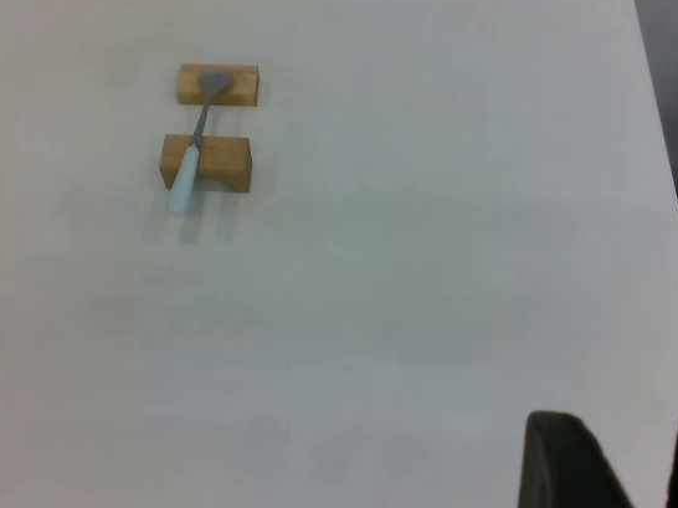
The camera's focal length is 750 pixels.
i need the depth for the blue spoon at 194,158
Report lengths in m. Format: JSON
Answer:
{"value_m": 0.520}
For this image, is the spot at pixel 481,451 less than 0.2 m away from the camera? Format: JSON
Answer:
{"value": false}
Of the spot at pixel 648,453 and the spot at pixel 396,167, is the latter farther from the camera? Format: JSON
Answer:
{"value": true}
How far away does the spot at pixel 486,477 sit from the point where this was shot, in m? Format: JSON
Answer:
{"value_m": 0.459}
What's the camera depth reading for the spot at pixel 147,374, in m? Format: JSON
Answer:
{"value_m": 0.485}
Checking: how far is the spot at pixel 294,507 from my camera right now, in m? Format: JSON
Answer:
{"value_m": 0.447}
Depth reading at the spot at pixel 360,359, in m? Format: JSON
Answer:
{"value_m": 0.494}
